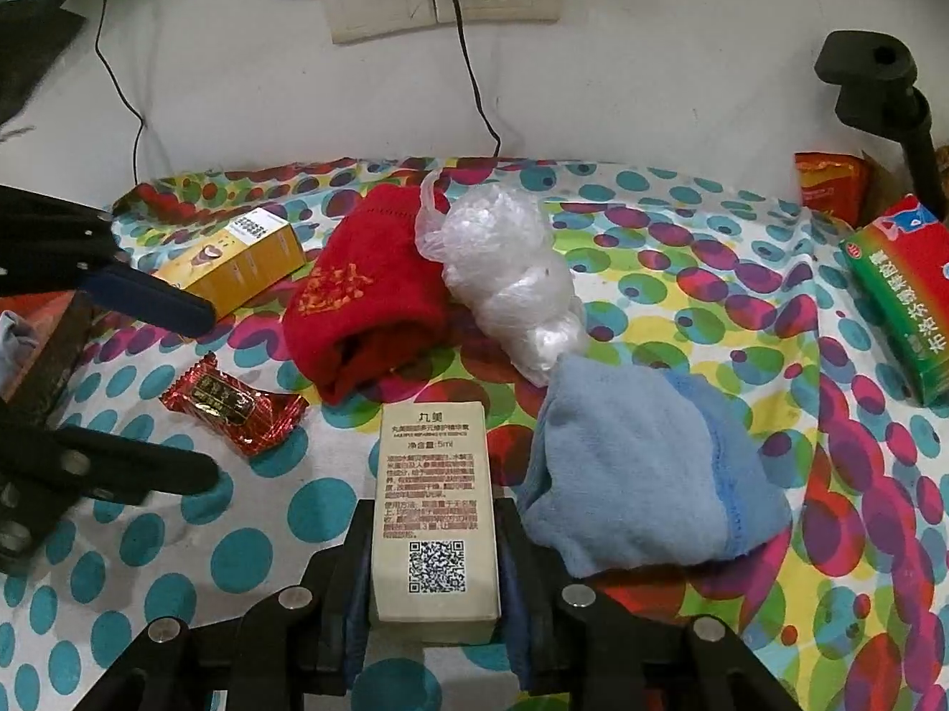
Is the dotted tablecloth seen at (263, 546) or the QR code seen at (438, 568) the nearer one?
The QR code
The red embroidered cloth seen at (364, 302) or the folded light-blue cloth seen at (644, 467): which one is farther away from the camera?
The red embroidered cloth
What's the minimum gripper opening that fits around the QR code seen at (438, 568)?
0.5 inches
